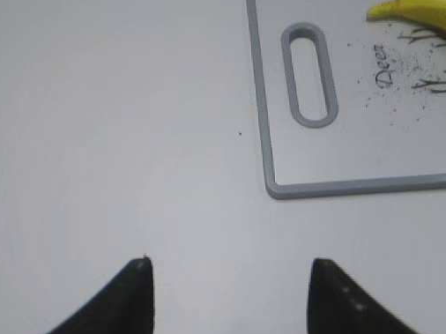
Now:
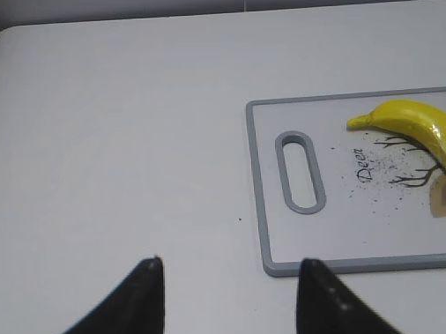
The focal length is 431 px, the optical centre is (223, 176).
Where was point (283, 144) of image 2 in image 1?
[290, 39]
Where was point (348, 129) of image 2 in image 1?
[368, 19]
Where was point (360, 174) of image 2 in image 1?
[378, 78]
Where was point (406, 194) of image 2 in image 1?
[430, 101]
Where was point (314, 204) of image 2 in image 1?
[324, 115]
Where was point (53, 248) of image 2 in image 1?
[34, 168]
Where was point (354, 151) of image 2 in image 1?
[374, 48]
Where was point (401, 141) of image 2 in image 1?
[430, 34]
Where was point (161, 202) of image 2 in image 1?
[151, 114]
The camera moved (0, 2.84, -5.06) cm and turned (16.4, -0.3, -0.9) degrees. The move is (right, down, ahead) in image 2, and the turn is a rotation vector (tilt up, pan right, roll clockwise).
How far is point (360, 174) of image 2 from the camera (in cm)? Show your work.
Match in image 1: (378, 78)
Lens distortion: small
Corrected for the turn = (378, 78) rotated by (-16.4, 0.3, 0.9) degrees = (378, 205)
Parallax in y = 205 - 174 = 31 px
Pixels from centre = 205 - 176 = 29 px
Depth = (focal length * move down - pixels from centre * move ahead) / parallax = (431 * 2.84 - 29 * (-5.06)) / 31 = (1224.04 - (-146.74)) / 31 = 1370.78 / 31 = 44.2 cm
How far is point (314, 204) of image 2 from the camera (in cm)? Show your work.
Match in image 1: (324, 115)
Lens distortion: small
Corrected for the turn = (324, 115) rotated by (-16.4, 0.3, 0.9) degrees = (326, 241)
Parallax in y = 241 - 204 = 37 px
Pixels from centre = 241 - 176 = 65 px
Depth = (focal length * move down - pixels from centre * move ahead) / parallax = (431 * 2.84 - 65 * (-5.06)) / 37 = (1224.04 - (-328.9)) / 37 = 1552.94 / 37 = 42.0 cm
